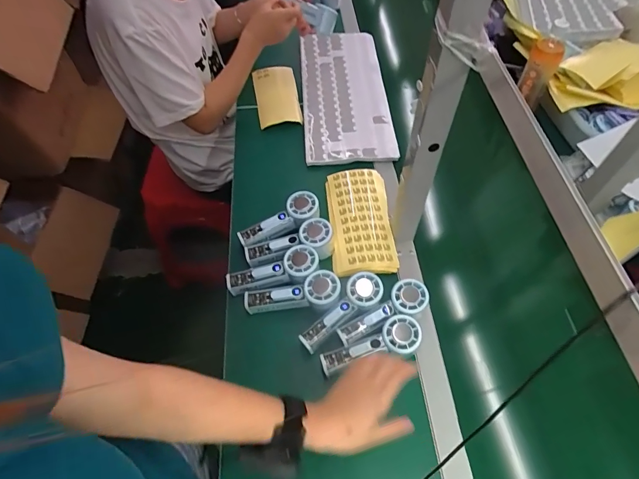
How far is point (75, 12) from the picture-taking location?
3.955 ft

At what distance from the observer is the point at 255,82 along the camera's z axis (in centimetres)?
99.4

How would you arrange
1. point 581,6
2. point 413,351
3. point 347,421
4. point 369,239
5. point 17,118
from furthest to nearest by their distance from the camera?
point 17,118 > point 581,6 > point 369,239 > point 413,351 > point 347,421

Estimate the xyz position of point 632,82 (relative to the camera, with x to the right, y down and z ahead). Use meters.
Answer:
(0.664, -0.332, 0.766)

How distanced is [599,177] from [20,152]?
137.6 centimetres

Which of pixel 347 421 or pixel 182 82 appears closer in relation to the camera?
pixel 347 421

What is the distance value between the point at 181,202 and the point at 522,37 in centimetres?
99.3

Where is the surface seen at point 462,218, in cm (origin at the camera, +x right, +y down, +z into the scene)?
(71.4, -10.2, 186.1)

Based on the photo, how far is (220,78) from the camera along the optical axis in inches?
34.10

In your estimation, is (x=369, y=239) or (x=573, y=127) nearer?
(x=369, y=239)

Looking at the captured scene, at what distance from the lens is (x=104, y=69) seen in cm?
81.3

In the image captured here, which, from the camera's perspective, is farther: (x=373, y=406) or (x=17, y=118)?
(x=17, y=118)

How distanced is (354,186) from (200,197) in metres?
0.546

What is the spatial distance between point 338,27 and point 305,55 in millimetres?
146

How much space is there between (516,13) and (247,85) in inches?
26.61

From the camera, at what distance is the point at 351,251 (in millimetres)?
677

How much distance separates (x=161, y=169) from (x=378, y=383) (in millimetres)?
938

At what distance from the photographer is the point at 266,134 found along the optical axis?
0.901m

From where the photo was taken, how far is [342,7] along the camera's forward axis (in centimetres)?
115.1

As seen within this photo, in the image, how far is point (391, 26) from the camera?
1.976 metres

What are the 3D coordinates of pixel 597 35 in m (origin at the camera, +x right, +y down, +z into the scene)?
(0.636, -0.467, 0.833)

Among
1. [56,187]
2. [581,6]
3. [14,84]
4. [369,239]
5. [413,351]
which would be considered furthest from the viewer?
[56,187]

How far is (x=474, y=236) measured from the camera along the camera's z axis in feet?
6.084
